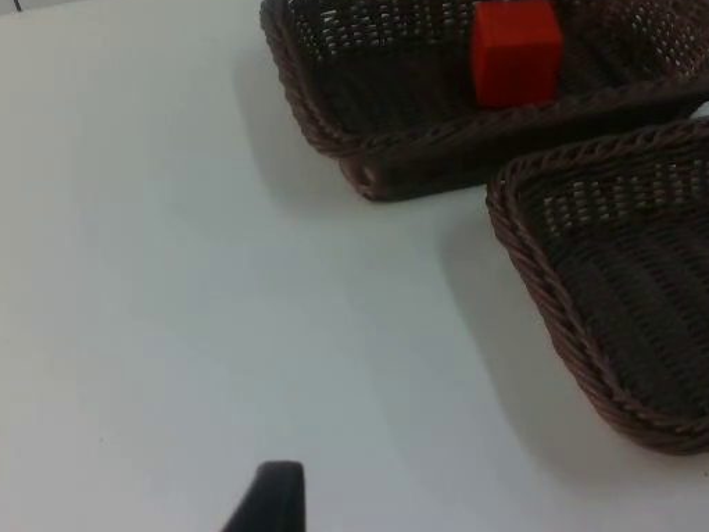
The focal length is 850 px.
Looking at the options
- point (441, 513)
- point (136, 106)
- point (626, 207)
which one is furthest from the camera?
point (136, 106)

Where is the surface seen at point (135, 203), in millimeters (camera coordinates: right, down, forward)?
(-146, -41, 562)

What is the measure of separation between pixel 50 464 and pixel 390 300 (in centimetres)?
20.8

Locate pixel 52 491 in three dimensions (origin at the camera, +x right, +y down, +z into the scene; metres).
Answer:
(-0.153, 0.114, 0.427)

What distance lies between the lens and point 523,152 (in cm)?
53.1

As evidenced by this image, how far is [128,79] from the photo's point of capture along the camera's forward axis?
2.133 feet

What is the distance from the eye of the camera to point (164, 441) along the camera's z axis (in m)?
0.44

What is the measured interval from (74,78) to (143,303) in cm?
24.0

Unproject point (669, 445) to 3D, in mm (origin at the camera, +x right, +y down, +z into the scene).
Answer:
(136, 77, 373)

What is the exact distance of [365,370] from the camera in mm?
470

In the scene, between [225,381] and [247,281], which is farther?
[247,281]

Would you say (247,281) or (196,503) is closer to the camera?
(196,503)

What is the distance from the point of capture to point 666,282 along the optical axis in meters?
0.49

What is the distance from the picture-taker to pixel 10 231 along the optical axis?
0.55 m

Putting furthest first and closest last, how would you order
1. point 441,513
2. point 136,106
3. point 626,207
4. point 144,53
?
1. point 144,53
2. point 136,106
3. point 626,207
4. point 441,513

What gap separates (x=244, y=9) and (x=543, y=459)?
0.46m

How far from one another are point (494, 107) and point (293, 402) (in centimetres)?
25.5

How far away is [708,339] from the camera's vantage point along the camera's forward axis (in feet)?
1.52

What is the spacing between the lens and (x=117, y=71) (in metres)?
0.66

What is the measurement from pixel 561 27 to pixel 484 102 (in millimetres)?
118

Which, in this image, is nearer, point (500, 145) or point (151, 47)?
point (500, 145)

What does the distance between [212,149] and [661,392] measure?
33.2 centimetres

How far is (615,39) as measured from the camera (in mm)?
635
